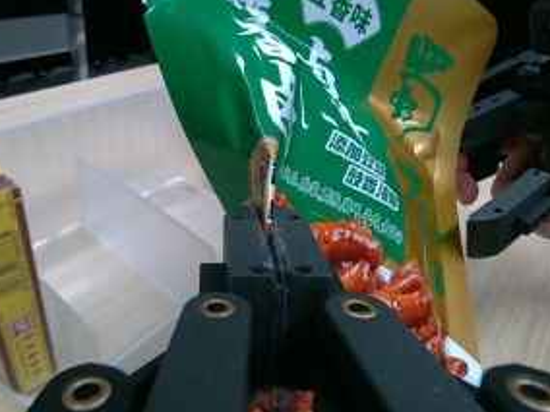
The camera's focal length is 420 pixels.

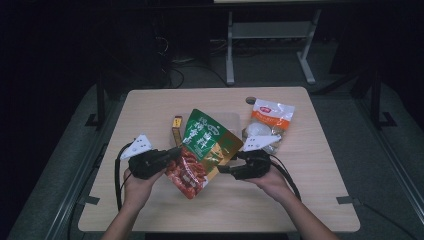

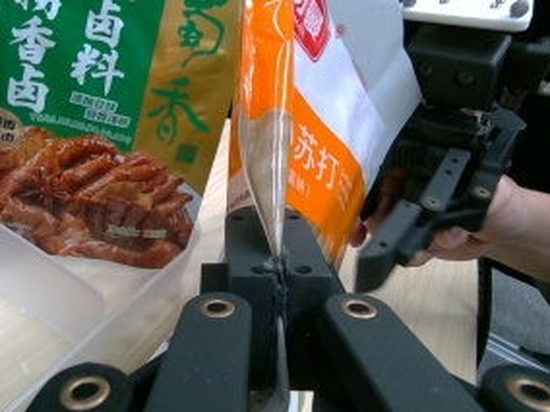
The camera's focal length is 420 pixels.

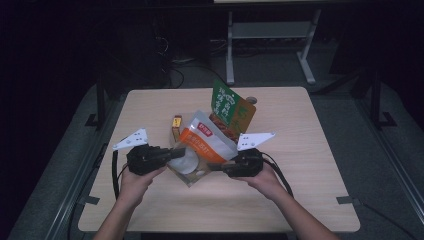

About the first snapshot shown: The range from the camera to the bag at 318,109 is 5.7 inches.
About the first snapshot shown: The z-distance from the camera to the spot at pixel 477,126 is 9.2 inches.
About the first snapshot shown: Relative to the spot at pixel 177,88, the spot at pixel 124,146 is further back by 7.4 inches.
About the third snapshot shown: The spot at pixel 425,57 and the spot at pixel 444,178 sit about 2.5 inches from each other.
